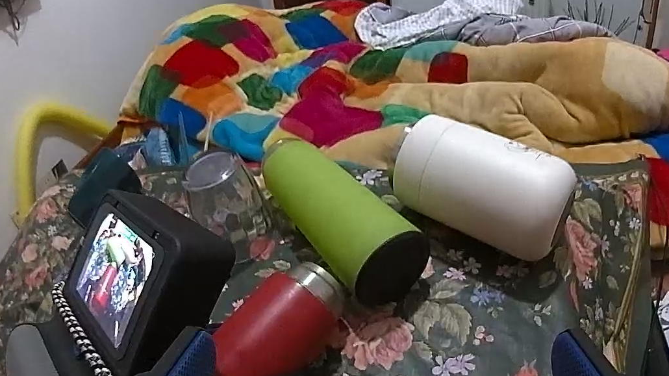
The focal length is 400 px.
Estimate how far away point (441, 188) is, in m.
0.303
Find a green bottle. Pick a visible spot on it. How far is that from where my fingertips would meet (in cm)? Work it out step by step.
Where the fingertips would meet: at (382, 331), depth ≈ 12.9 cm
Green bottle: at (372, 249), depth ≈ 26.0 cm
Forward = object depth − fingertip depth = 26.0 − 12.9 = 13.1 cm
Right of the fingertips ≈ -0.6 cm
Down from the fingertips ≈ -1.8 cm
Total distance = √(forward² + right² + down²) = √(13.1² + (-0.6)² + (-1.8)²) = 13.2 cm
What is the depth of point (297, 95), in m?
0.813
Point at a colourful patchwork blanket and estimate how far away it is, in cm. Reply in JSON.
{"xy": [242, 76], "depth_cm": 81.0}
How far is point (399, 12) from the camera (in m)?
1.021
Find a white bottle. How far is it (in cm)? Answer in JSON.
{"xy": [506, 193], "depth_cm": 27.6}
